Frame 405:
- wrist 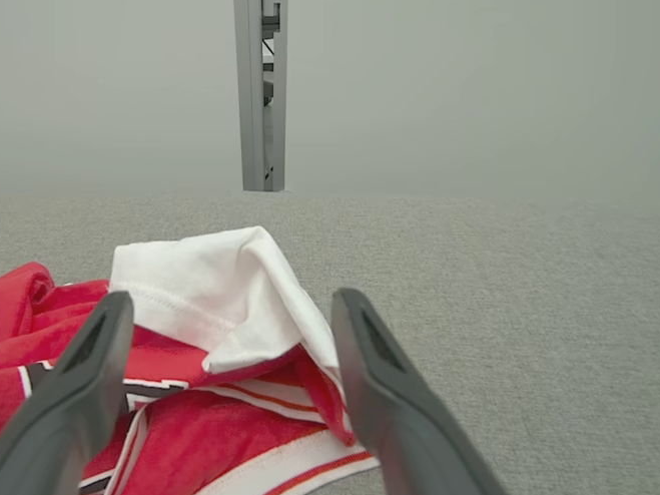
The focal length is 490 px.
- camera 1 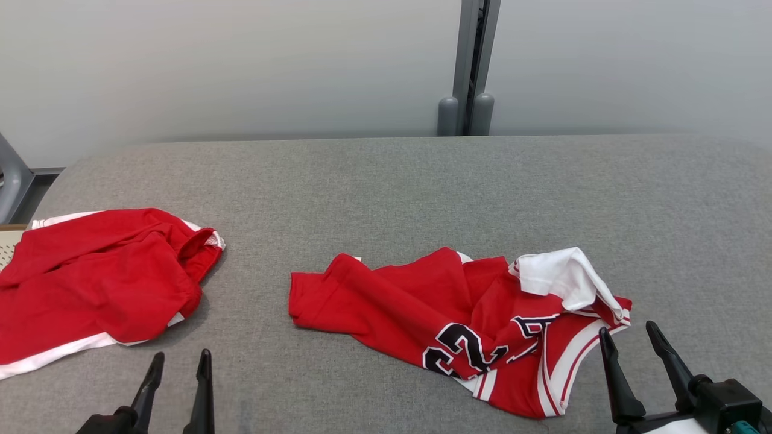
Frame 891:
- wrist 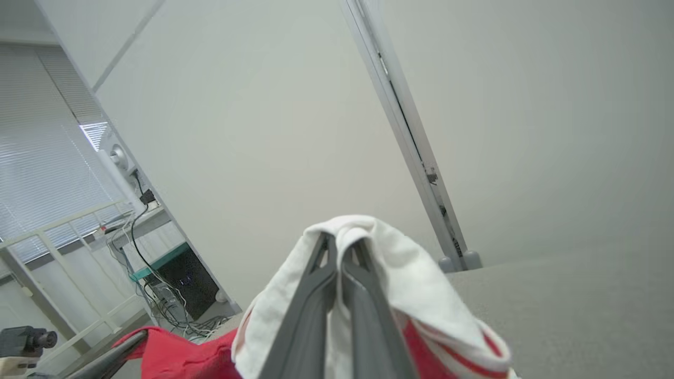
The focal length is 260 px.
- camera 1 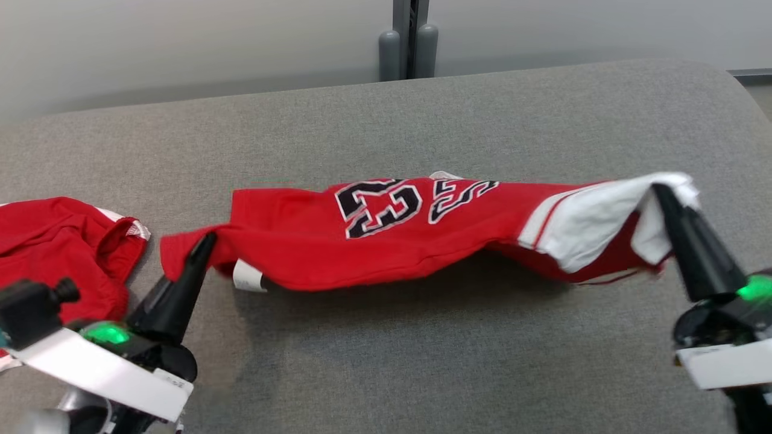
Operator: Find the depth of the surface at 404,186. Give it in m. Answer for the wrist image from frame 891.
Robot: 0.558 metres
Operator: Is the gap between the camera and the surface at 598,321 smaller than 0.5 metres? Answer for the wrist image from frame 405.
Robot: Yes
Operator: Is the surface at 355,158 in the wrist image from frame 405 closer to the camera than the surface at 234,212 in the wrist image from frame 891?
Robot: Yes
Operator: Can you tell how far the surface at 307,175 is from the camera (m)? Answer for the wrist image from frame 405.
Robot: 0.604 metres
